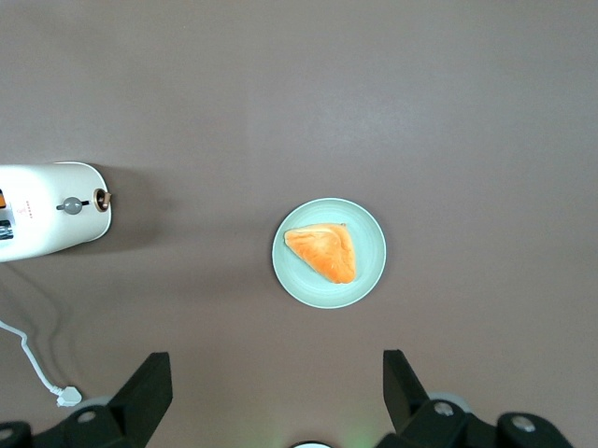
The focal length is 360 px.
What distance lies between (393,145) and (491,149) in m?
0.174

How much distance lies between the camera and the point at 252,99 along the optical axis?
608 millimetres

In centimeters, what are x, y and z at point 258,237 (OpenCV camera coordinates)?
(-8.0, 2.3, 64.6)

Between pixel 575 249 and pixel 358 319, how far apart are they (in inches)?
16.70

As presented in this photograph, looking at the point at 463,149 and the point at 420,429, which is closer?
the point at 420,429

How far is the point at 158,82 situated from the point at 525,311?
78.5 centimetres

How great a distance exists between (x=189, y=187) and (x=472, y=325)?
23.03 inches

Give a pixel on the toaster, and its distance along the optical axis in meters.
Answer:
[51,210], 0.478 meters

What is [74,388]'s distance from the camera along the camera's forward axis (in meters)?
0.679

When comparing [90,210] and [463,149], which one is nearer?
[90,210]

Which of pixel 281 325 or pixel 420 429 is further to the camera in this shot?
pixel 281 325

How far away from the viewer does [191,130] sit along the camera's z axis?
614 mm

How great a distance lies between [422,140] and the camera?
0.626 m

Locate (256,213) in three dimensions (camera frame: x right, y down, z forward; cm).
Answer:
(-8.3, -2.1, 63.9)

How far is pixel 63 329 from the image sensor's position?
0.666 m

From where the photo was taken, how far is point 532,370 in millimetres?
701

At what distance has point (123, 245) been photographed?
2.112ft

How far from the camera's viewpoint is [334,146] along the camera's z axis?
62.4cm
